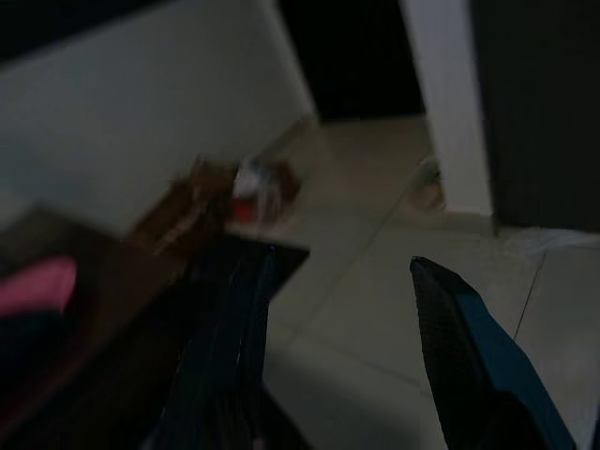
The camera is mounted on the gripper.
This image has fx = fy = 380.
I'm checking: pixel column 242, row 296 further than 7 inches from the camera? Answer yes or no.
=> No
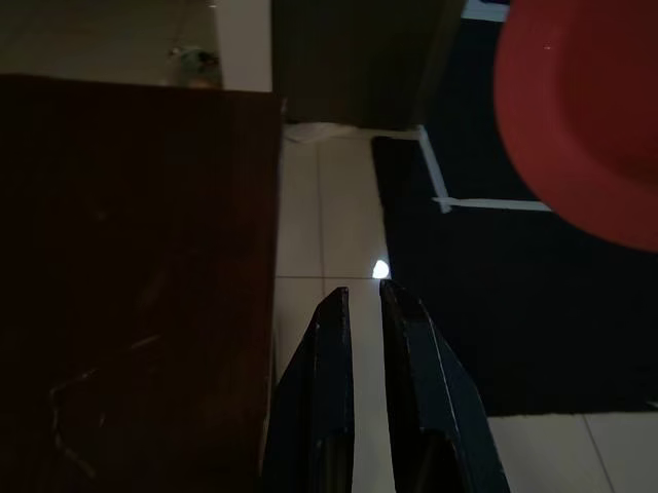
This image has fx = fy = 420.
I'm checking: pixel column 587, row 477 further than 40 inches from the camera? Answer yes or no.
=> No
